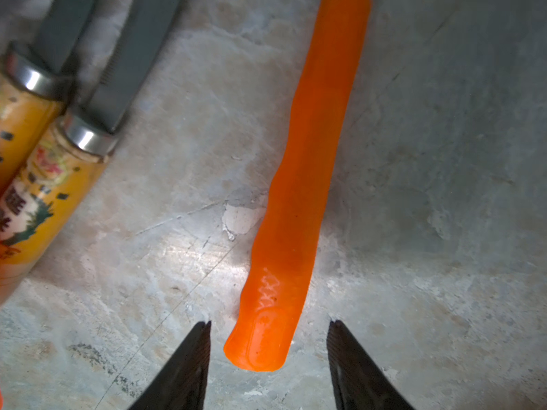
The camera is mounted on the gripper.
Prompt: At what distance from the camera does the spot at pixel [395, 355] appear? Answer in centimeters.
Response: 12.8 cm

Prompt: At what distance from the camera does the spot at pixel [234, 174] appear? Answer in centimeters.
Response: 9.8 cm

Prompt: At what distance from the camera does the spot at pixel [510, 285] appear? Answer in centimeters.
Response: 10.8 cm

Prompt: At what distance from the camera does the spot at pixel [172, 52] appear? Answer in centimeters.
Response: 8.3 cm

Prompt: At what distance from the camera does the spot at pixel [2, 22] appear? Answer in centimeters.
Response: 8.2 cm

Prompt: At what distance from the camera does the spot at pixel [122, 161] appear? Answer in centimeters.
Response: 9.9 cm

